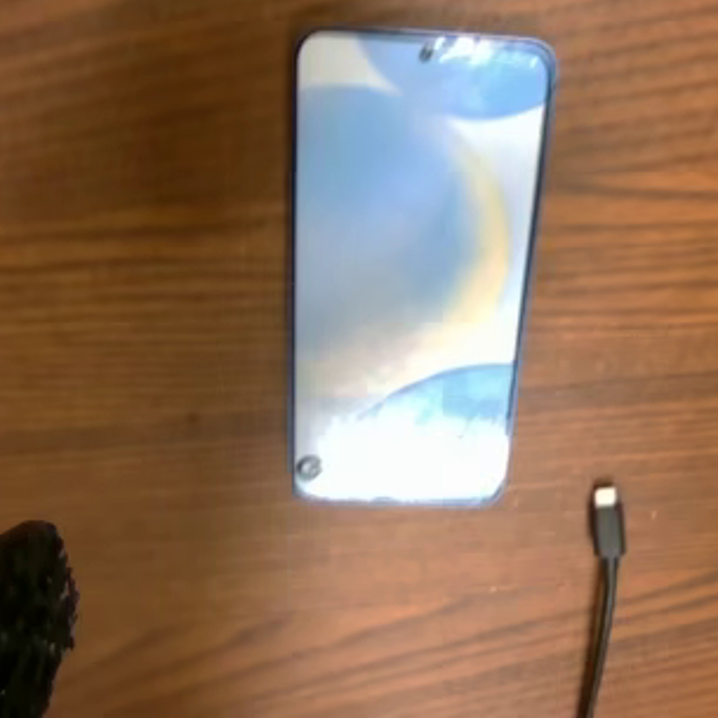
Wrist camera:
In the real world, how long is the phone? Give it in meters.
close to 0.157 metres

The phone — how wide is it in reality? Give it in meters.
Close to 0.072 metres.

